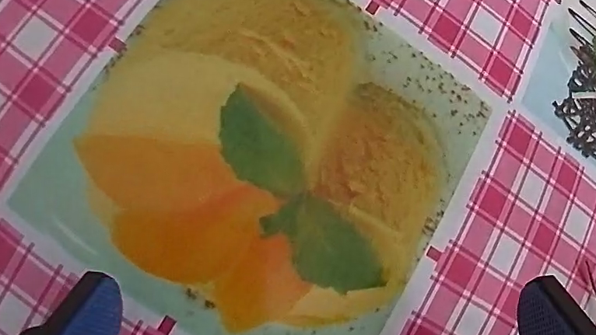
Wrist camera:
* **the orange at [192, 246] camera depth:** 12.8 cm
* **breadth of the orange at [192, 246]:** 2.1 cm
